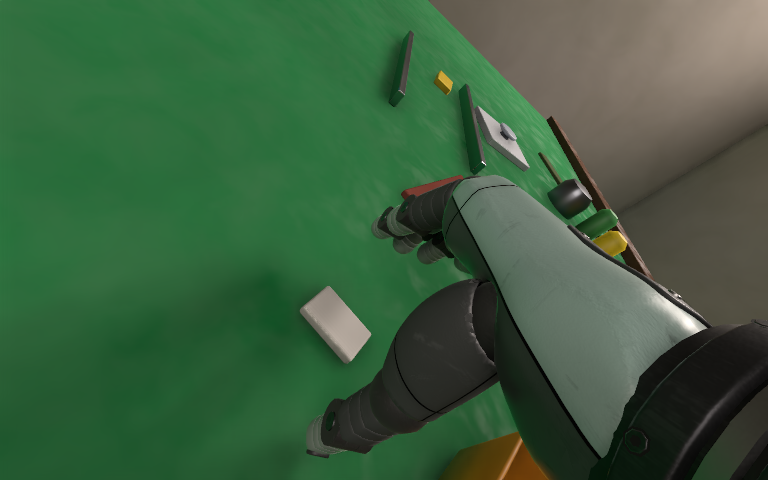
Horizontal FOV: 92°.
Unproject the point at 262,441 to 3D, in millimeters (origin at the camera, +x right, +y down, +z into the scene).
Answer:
(-51, 85, 156)

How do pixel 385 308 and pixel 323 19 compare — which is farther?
pixel 323 19

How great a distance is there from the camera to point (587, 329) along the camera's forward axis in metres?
0.071

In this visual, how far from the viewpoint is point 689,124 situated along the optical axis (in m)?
2.448

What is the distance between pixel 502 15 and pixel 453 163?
6.961 feet

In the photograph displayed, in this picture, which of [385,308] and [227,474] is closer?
[227,474]

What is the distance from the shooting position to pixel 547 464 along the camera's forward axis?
0.074 m

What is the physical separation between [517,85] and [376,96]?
7.457 ft

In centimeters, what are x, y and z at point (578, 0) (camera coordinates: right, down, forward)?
(108.5, -133.6, 206.7)

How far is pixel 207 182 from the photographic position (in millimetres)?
215

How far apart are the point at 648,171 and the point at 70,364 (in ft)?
10.877

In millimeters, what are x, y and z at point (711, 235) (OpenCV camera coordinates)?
(2040, -28, 2309)

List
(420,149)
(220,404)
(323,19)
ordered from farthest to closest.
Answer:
(323,19)
(420,149)
(220,404)

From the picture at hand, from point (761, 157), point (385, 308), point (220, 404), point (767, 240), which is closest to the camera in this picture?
point (220, 404)

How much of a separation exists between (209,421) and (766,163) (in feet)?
10.720

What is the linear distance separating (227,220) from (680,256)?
2964 millimetres

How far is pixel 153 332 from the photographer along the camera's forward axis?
0.503 ft

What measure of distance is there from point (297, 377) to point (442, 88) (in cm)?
62.1

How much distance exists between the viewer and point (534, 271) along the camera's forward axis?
87 mm

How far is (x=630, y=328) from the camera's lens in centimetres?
6.8

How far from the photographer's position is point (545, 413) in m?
0.071

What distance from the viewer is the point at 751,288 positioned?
2003 millimetres

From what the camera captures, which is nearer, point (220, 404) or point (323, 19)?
point (220, 404)
